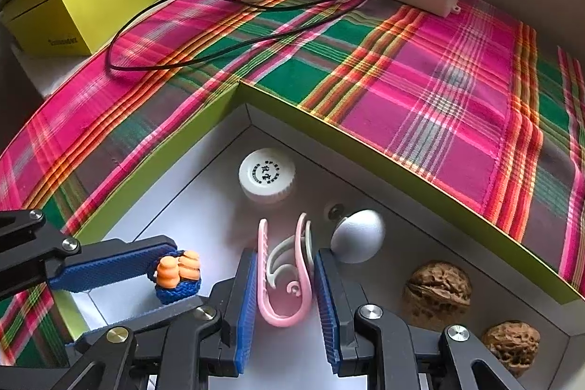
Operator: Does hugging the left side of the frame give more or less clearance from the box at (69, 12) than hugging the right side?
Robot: Less
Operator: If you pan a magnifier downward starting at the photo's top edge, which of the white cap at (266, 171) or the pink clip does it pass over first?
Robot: The white cap
